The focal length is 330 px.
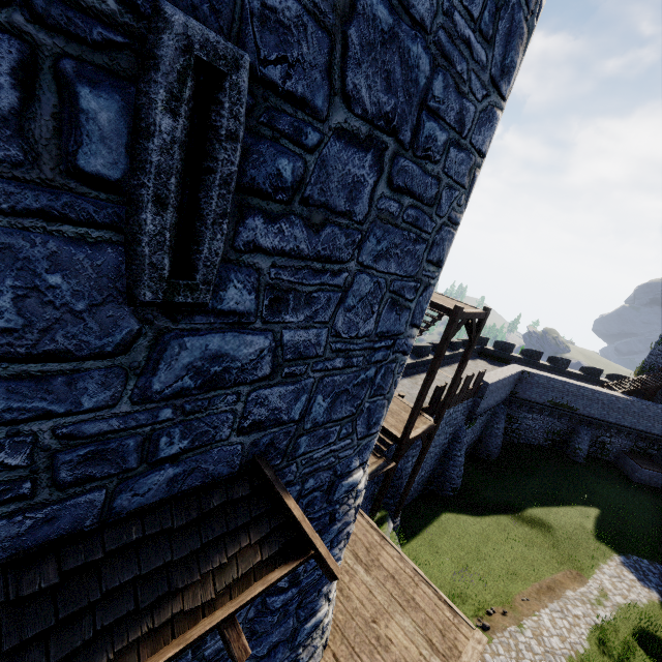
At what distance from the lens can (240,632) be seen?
3307 mm

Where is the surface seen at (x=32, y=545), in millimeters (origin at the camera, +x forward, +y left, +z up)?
(2334, 2104, -1513)

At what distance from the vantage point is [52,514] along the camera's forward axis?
2.34 meters

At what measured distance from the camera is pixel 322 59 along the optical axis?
7.56 feet

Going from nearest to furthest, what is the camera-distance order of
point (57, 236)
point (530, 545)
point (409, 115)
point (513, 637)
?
point (57, 236) < point (409, 115) < point (513, 637) < point (530, 545)

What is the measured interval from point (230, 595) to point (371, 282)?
353cm

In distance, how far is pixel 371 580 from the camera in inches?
336

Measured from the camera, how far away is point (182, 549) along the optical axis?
303 centimetres

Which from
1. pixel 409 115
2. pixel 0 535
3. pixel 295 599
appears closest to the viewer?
pixel 0 535

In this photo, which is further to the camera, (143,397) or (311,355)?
(311,355)

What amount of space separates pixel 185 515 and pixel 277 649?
15.9 feet

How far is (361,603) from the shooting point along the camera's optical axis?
314 inches

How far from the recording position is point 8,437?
1963 millimetres

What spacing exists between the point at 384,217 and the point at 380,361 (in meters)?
2.00

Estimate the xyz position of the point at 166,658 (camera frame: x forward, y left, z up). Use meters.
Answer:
(2.76, 1.38, -2.73)

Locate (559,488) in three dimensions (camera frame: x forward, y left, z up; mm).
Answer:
(26000, -17916, -12391)

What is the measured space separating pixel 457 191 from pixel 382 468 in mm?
11272

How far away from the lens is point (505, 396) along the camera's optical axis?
92.3 ft

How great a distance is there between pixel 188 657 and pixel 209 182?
557 centimetres

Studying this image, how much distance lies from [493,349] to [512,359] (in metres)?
2.11

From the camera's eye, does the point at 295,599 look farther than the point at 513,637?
No

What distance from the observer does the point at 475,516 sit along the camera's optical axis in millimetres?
22656

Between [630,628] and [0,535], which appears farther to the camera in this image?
[630,628]
